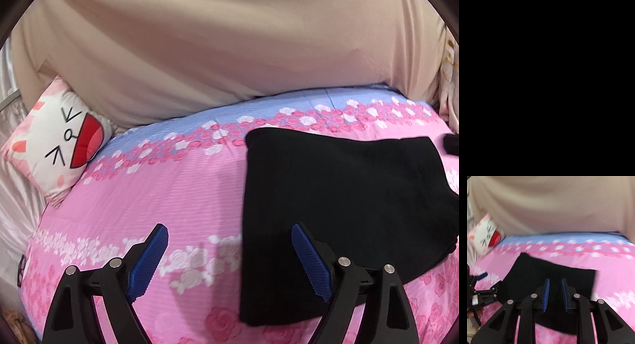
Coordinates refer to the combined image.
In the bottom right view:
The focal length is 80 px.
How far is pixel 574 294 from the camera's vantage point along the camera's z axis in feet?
0.260

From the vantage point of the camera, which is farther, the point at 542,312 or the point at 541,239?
the point at 541,239

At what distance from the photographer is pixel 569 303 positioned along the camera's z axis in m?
0.069

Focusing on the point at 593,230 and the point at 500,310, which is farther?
the point at 593,230

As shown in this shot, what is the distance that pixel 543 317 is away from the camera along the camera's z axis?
0.564 ft

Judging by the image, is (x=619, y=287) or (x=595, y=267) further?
(x=595, y=267)

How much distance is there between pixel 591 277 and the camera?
0.231 m

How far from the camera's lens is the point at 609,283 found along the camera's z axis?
200 millimetres

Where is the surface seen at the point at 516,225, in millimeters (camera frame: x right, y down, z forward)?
(-258, -250, 503)

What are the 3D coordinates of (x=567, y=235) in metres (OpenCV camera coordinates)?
(0.098, -0.143, 0.449)

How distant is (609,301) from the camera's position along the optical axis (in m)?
0.159

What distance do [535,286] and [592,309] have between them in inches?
8.09

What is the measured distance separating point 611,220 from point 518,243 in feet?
2.011

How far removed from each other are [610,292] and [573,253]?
225mm

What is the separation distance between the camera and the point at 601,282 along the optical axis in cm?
21.1

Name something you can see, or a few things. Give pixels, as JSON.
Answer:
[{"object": "pants", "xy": [556, 271]}]

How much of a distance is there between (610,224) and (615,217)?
0.161 ft

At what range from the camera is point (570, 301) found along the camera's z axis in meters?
0.070
